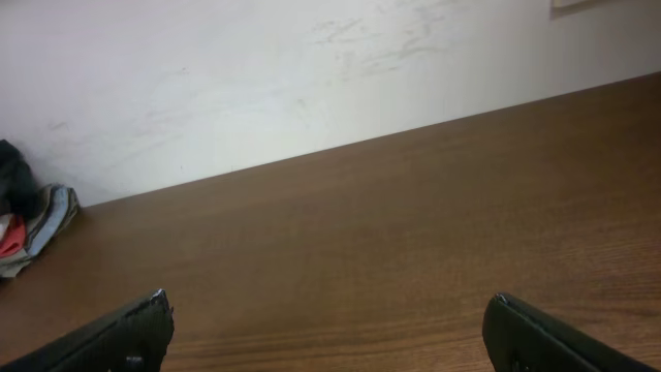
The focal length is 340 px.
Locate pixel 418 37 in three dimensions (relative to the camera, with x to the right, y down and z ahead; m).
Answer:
(0.148, -0.238, 0.541)

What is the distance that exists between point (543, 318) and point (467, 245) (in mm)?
275

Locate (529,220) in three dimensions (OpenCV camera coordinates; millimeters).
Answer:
(204, 36, 337)

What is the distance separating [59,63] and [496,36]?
737mm

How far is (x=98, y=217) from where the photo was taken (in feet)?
2.097

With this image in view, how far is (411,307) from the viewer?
0.287m

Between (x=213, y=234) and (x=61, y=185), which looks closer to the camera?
(x=213, y=234)

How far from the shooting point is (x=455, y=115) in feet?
1.956

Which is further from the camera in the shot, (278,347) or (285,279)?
(285,279)

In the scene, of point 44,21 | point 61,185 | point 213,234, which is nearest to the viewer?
point 213,234

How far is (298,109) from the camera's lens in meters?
0.600

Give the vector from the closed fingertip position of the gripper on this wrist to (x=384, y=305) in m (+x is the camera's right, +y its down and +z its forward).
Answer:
(0.051, 0.072, 0.201)

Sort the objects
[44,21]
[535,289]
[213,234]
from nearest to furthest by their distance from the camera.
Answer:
[535,289], [213,234], [44,21]

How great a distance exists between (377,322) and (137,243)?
1.322 feet

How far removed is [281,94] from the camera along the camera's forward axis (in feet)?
1.932

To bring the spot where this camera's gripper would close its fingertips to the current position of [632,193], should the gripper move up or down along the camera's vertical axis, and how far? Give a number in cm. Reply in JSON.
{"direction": "up", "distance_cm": 2.6}

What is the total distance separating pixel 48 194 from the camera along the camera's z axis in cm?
65.2

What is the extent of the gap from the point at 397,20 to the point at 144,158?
0.530 m

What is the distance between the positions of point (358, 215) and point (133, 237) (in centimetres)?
36.6

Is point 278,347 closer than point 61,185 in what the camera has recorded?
Yes

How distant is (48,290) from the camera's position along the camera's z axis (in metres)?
0.460

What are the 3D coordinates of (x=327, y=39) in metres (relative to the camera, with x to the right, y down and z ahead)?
(0.001, -0.237, 0.547)

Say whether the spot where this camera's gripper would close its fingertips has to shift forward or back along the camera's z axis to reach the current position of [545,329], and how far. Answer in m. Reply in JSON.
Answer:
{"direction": "back", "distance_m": 0.024}

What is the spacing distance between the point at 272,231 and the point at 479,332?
0.271m

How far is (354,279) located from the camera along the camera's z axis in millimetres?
331

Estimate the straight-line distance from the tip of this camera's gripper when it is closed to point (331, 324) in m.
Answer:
0.216

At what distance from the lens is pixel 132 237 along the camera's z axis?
0.530 meters
